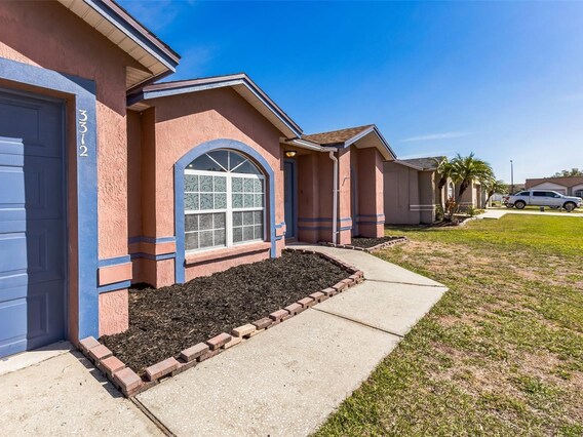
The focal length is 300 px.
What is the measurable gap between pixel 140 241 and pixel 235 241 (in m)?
2.22

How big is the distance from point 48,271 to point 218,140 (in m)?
4.11

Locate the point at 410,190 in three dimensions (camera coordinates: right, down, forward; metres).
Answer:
(7.60, -1.82, 19.58)

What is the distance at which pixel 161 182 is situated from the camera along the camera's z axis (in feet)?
18.7

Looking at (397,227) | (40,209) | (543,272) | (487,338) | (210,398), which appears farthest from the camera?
(397,227)

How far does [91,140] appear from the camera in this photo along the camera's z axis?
3.61 meters

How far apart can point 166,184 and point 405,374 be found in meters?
4.98

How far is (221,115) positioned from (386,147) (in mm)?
8243

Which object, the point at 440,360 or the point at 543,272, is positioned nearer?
the point at 440,360

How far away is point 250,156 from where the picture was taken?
24.8 ft

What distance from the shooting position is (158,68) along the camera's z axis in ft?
14.1

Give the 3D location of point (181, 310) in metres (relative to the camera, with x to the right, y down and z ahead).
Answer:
(-1.75, 1.45, 4.77)

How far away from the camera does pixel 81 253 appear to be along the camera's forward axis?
3544 millimetres

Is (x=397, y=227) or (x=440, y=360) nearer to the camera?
(x=440, y=360)

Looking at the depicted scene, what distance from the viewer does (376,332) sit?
4.26 m

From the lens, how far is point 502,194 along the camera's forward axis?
4916cm

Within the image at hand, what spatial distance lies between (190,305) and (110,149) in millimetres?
2660

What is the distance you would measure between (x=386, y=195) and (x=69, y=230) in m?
19.4

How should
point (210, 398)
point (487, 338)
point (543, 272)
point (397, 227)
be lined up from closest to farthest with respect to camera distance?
1. point (210, 398)
2. point (487, 338)
3. point (543, 272)
4. point (397, 227)

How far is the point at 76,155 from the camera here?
3.52m

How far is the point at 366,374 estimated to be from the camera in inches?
128

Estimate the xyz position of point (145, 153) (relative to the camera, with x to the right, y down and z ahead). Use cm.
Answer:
(-282, -126, 581)
